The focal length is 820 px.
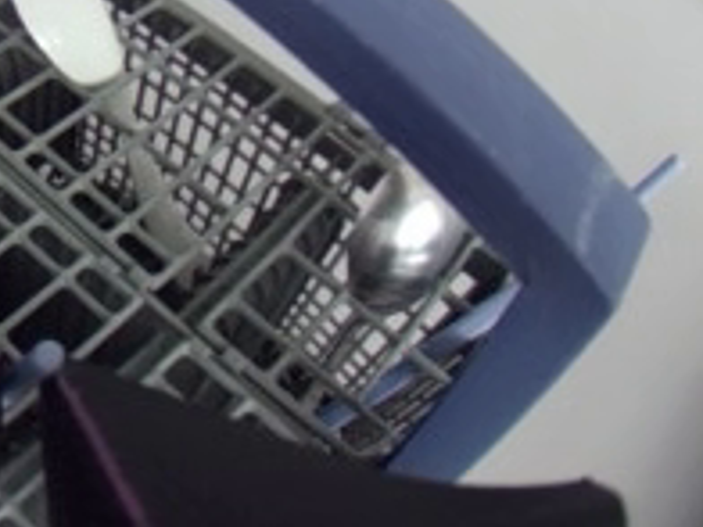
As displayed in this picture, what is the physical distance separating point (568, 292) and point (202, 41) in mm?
145

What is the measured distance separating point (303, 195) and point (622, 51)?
364 mm

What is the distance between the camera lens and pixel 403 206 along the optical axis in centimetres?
17.5

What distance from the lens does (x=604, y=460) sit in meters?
0.332

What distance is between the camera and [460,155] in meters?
0.089

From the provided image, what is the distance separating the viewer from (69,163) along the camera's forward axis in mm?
179

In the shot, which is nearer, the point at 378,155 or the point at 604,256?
the point at 604,256

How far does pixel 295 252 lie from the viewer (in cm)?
18.4

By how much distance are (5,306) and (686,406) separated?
317mm

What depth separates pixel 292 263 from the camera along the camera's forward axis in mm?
183

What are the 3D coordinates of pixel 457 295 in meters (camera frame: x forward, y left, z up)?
(0.190, -0.025, -0.008)

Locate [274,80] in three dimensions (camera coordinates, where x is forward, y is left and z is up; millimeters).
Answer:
(206, 19, 47)

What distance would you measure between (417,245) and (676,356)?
25.3 cm

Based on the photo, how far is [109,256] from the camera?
6.51 inches

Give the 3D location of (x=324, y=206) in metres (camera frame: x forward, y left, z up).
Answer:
(0.194, 0.006, 0.013)

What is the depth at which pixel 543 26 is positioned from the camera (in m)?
0.469

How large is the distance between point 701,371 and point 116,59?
12.53 inches

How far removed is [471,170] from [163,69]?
0.428 feet

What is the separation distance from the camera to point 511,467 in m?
0.318
